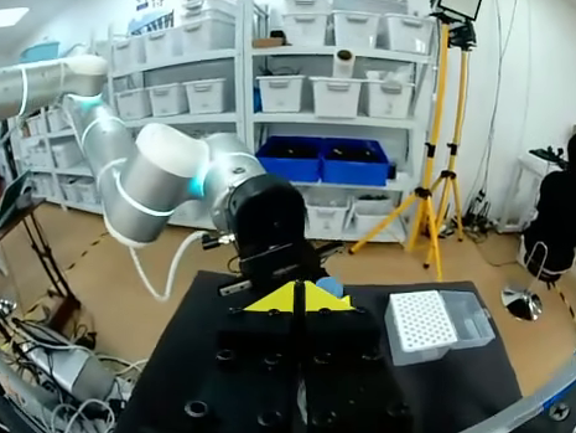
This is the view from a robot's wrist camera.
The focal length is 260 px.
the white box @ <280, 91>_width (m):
0.24
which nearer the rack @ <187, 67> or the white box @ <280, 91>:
white box
